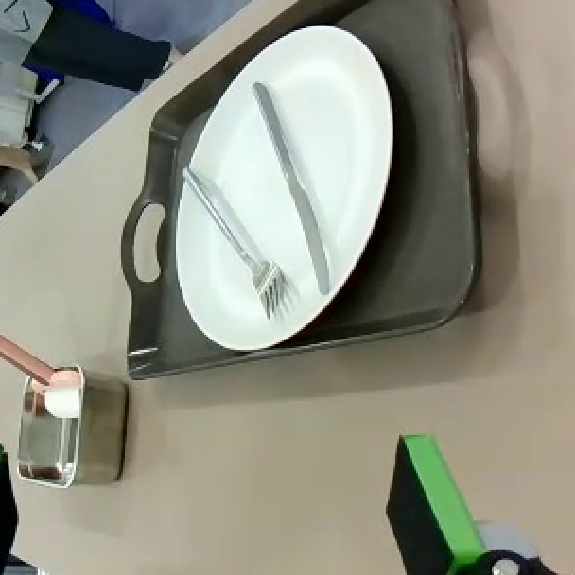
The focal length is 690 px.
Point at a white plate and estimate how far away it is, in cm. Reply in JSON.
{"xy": [326, 86], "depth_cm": 50.1}
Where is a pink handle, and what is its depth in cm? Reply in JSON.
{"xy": [36, 369], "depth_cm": 70.6}
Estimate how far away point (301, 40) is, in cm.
52.5
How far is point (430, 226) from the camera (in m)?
0.404
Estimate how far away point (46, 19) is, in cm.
229.2
